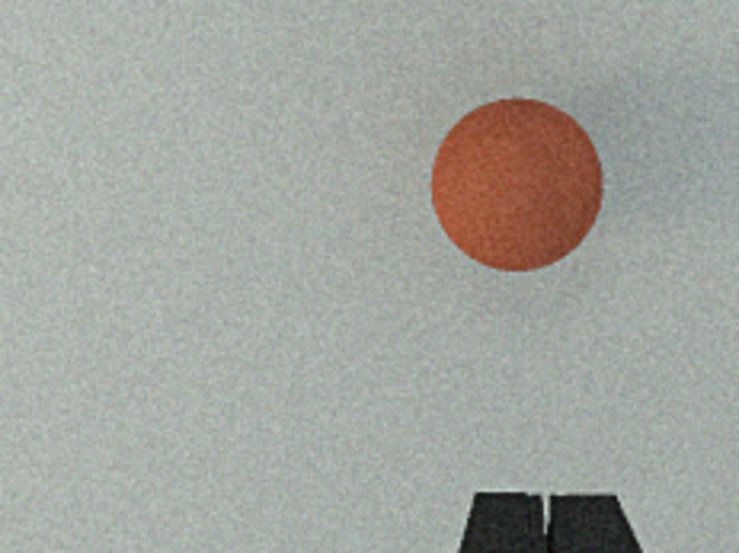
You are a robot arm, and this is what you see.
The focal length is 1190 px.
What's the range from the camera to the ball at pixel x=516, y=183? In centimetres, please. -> 25.3
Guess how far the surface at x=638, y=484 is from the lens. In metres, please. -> 0.318
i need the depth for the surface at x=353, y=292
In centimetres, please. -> 30.8
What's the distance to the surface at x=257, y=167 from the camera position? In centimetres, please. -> 29.9
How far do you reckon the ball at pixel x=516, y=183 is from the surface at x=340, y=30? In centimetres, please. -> 6.3
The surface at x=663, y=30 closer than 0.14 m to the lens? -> No
